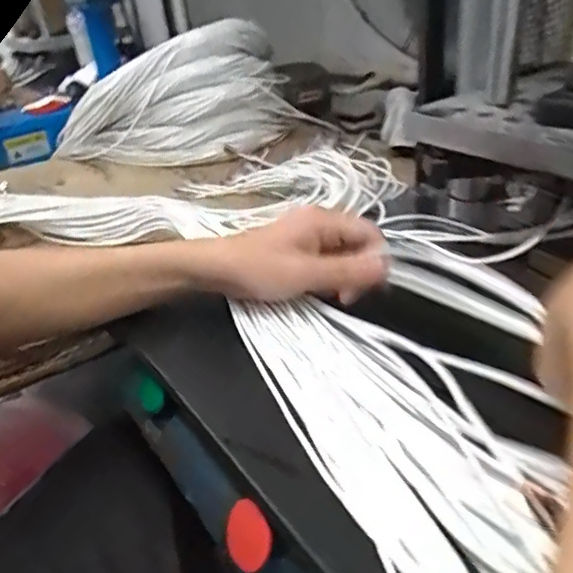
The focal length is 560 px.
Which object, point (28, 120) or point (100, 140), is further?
point (28, 120)

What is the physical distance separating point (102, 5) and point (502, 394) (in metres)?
1.410

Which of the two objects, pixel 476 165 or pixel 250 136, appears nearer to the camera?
pixel 476 165

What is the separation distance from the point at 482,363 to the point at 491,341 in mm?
14

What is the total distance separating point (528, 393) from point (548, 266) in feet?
0.694

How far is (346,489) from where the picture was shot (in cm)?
29.1

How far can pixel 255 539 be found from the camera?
0.327 m

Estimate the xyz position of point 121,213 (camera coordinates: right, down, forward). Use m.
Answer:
(-0.196, -0.086, 0.665)

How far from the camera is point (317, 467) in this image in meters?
0.306

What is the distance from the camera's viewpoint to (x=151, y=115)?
2.962 feet

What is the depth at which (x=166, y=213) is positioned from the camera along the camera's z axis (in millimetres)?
564

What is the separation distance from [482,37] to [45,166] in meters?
0.808

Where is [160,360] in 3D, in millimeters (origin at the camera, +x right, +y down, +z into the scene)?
(-91, 54, 408)

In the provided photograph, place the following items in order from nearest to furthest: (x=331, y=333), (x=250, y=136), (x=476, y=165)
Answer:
(x=331, y=333) → (x=476, y=165) → (x=250, y=136)

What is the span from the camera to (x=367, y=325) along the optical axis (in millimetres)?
381

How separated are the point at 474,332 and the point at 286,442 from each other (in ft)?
0.407

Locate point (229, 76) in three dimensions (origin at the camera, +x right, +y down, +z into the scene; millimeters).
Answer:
(-91, -335, 897)

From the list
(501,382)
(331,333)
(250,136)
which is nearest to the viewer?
(501,382)

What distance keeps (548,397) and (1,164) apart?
1.182 metres

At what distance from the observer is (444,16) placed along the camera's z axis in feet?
1.932

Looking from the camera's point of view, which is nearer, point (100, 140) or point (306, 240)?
point (306, 240)

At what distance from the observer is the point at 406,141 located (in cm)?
80.4

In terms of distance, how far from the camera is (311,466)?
308 mm
